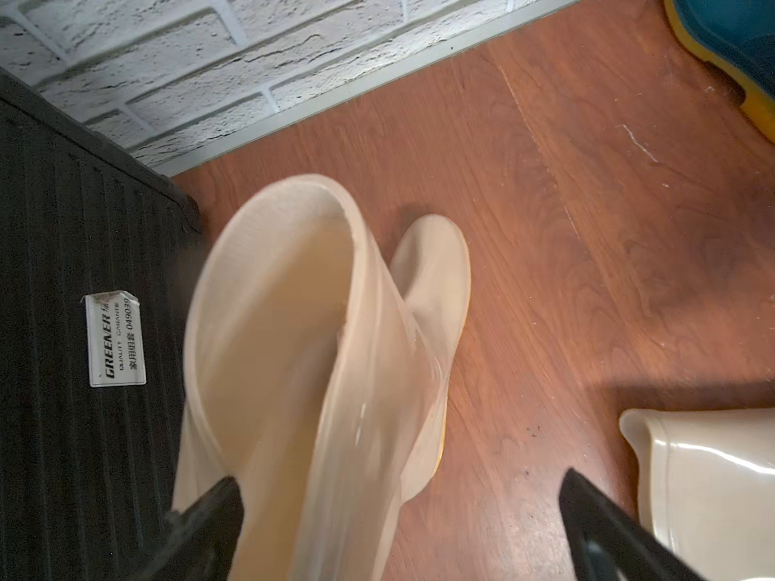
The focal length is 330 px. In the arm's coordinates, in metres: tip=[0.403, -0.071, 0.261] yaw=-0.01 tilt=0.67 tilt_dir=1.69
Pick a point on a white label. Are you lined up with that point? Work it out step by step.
White label: pixel (112, 309)
Where the gripper would land if lowered vertically: (429, 400)
Error right in the picture ≈ -0.220 m
Error up in the picture ≈ 0.071 m
Picture right, in the arm's axes = (cos(yaw), sin(yaw)) = (cos(-0.01), sin(-0.01)) = (1.000, -0.010)
Picture up, in the arm's axes = (-sin(yaw), cos(yaw)) = (0.010, 1.000)
Move = error right × picture right + error up × picture up = -0.220 × (1.000, -0.010) + 0.071 × (0.010, 1.000) = (-0.219, 0.073) m
Target = tip + move = (0.403, -0.071) + (-0.219, 0.073) = (0.184, 0.002) m
Distance to move = √((-0.219)² + 0.073²) = 0.231 m
Lined up (within 0.02 m)? 0.231 ≥ 0.02, so no
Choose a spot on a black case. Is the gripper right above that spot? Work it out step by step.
Black case: pixel (67, 222)
Where the gripper would land if lowered vertically: (429, 400)
Error right in the picture ≈ -0.234 m
Error up in the picture ≈ 0.123 m
Picture right, in the arm's axes = (cos(yaw), sin(yaw)) = (cos(-0.01), sin(-0.01)) = (1.000, -0.010)
Picture up, in the arm's axes = (-sin(yaw), cos(yaw)) = (0.010, 1.000)
Move = error right × picture right + error up × picture up = -0.234 × (1.000, -0.010) + 0.123 × (0.010, 1.000) = (-0.233, 0.125) m
Target = tip + move = (0.403, -0.071) + (-0.233, 0.125) = (0.170, 0.054) m
Distance to move = √((-0.233)² + 0.125²) = 0.264 m
Lined up (within 0.02 m)? 0.264 ≥ 0.02, so no
